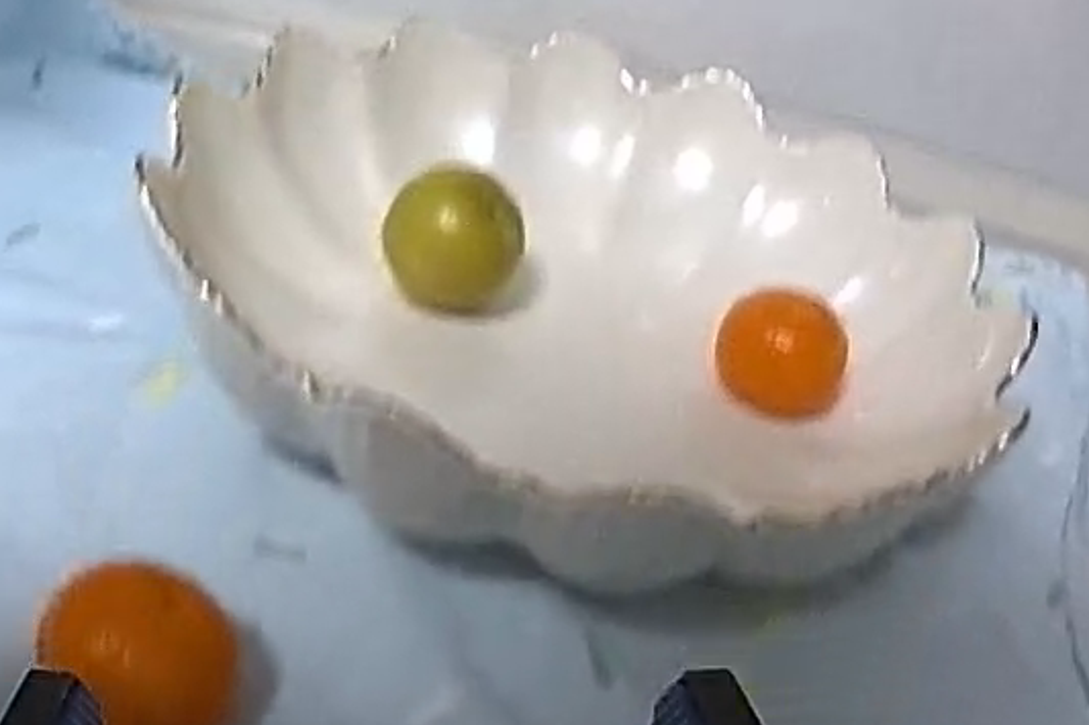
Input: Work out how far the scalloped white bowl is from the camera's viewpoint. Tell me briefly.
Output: Roughly 27.6 centimetres from the viewpoint.
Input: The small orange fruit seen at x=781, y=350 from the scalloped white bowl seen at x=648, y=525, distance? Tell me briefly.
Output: roughly 14.2 centimetres
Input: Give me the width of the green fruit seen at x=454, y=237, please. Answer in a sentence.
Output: I'd put it at 4.8 centimetres.
